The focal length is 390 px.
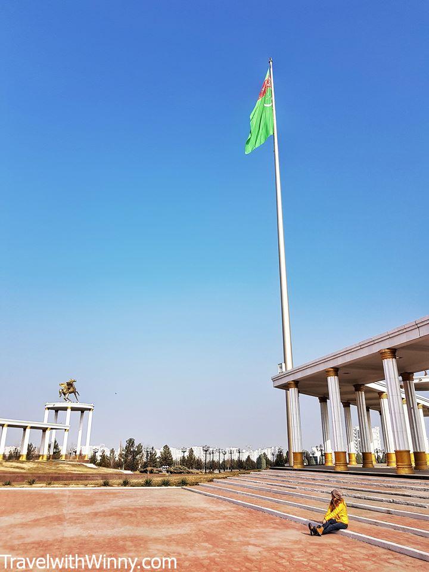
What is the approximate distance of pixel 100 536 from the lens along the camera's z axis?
841 centimetres

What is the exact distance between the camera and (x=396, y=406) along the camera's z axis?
18.0m

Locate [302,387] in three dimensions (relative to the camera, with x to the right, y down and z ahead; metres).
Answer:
(6.76, 7.76, 29.52)

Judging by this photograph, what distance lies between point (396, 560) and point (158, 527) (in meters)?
5.45

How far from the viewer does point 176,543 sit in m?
7.77

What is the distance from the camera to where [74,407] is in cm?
5612

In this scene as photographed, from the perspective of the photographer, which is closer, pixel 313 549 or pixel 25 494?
pixel 313 549

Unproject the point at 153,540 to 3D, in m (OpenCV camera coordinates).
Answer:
(-1.27, 5.29, 8.04)

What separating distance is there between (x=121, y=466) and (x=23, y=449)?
24.0 meters

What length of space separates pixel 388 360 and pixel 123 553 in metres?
15.5

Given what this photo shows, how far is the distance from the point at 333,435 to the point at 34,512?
15967mm

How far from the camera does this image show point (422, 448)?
23.4 metres

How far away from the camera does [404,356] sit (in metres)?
20.6

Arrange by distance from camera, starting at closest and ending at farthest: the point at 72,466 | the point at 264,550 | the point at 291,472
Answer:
the point at 264,550, the point at 291,472, the point at 72,466

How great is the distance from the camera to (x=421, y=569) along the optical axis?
6.11 metres

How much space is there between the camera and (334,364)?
22500 millimetres

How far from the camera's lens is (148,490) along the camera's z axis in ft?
64.2

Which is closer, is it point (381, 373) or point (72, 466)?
point (381, 373)

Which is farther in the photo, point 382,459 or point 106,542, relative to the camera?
point 382,459

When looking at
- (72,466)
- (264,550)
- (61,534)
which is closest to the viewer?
(264,550)

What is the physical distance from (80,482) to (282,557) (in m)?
21.3

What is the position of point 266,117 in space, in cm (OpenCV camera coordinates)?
(458, -1480, 3397)

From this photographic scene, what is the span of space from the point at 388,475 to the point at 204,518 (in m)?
9.95
